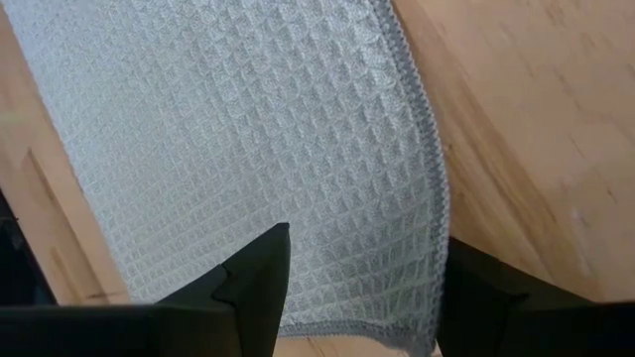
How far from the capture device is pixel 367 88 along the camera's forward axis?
98mm

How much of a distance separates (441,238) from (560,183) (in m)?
0.033

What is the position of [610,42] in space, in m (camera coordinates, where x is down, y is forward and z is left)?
(-0.032, 0.074, -0.066)

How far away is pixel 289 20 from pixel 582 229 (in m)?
0.105

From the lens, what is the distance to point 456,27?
0.089m

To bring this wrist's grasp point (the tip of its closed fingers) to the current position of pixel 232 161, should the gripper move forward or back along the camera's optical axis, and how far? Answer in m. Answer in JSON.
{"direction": "forward", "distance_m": 0.025}

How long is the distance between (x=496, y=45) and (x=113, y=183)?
0.199 meters

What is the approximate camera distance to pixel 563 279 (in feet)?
0.289

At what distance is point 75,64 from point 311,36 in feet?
0.527

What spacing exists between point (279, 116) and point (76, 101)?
0.499ft

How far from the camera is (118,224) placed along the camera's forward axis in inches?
7.63

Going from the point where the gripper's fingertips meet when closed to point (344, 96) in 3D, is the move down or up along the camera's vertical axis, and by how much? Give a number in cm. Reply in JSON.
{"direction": "up", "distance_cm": 4.5}

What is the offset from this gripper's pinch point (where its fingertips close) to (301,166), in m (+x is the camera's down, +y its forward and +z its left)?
(-0.024, 0.007, 0.018)

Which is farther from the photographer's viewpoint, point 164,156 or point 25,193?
point 25,193

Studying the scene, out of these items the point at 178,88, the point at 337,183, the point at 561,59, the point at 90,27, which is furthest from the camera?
the point at 90,27

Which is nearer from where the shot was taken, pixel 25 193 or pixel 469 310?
pixel 469 310

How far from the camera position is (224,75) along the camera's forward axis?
127 mm

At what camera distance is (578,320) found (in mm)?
45

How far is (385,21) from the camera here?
0.094 metres

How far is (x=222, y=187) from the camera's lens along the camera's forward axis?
0.460ft

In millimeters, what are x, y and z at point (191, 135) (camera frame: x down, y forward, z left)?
(-20, 144, 58)

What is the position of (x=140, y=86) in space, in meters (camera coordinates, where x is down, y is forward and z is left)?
(-0.046, 0.156, 0.088)

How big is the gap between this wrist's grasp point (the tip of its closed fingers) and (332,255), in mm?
13

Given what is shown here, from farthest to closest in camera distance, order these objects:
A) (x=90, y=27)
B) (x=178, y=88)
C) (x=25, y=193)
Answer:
1. (x=25, y=193)
2. (x=90, y=27)
3. (x=178, y=88)

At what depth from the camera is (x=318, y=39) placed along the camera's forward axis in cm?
10.3

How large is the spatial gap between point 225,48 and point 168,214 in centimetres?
9.0

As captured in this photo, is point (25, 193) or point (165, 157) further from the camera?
point (25, 193)
